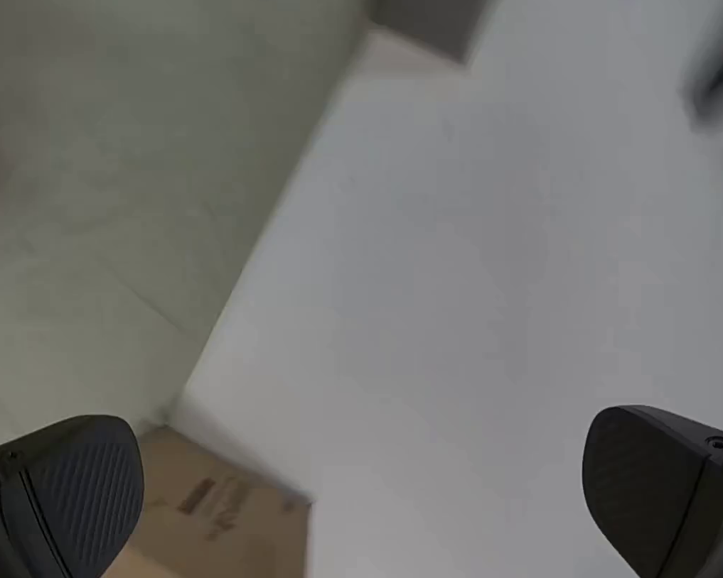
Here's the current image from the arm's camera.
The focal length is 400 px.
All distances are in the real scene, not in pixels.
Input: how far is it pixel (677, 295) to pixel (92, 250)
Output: 73.3 in
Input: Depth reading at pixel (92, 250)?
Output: 16.2 in
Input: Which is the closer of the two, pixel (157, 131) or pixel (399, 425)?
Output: pixel (157, 131)
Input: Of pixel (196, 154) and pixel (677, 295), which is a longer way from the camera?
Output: pixel (677, 295)
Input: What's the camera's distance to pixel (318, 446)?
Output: 45.4 in
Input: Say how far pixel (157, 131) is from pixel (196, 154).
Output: 4.8 in
